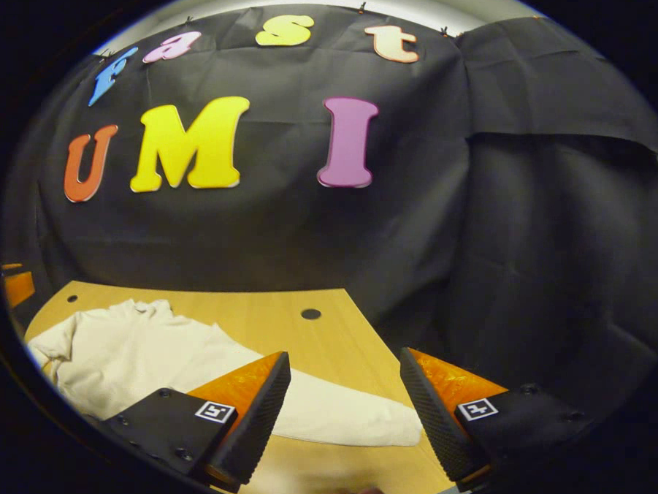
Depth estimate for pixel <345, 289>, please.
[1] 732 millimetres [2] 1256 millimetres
[1]
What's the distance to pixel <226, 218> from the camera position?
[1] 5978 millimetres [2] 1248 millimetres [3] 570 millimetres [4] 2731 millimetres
[3]
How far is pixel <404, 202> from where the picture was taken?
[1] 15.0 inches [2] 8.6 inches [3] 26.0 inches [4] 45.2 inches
[3]
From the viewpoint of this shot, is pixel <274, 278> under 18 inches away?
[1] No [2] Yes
[1]
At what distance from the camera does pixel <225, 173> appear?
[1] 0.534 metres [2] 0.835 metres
[1]
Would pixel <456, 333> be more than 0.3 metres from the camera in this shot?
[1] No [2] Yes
[2]
